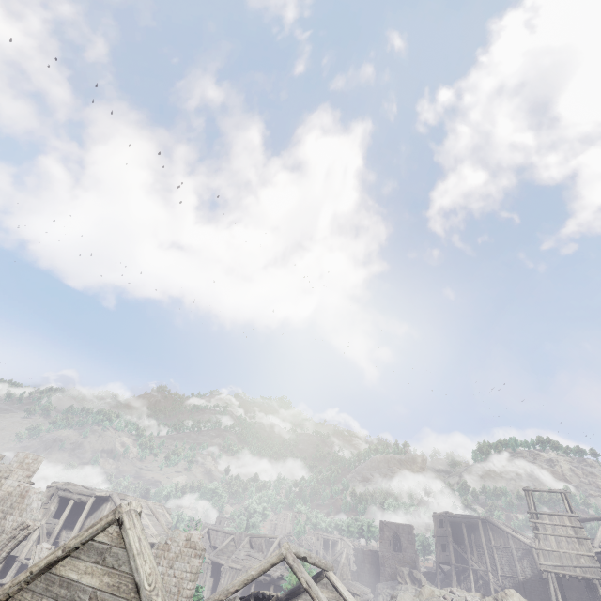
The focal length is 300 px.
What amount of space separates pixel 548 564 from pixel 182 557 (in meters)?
27.2

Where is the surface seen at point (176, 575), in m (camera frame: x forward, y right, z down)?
(15.34, -6.35, 14.03)

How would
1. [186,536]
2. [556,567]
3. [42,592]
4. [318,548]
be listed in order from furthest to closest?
1. [318,548]
2. [556,567]
3. [186,536]
4. [42,592]

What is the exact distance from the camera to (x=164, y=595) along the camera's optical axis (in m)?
5.89

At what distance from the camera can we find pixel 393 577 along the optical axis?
167ft

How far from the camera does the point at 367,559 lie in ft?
180

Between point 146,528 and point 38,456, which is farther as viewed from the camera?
point 146,528

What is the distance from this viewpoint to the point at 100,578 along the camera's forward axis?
6426mm

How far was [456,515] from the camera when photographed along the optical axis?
4319 centimetres

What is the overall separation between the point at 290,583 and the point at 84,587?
1039 inches

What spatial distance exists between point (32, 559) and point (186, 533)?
8798 mm

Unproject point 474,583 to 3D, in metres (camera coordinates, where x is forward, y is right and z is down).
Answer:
(39.56, 22.93, 37.28)

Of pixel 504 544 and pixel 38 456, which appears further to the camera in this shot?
pixel 504 544

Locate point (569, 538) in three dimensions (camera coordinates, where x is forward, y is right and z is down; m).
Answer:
(23.52, 21.05, 18.63)

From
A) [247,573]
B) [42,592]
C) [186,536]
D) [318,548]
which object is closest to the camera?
[42,592]

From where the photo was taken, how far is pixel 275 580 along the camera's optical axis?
3328 centimetres

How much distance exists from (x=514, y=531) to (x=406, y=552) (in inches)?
773

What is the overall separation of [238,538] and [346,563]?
23.5 metres

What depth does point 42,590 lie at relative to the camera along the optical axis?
22.4 feet

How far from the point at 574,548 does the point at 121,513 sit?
32925 millimetres

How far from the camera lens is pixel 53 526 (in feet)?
94.5

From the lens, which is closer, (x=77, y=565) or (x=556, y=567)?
(x=77, y=565)

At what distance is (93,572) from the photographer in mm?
6586
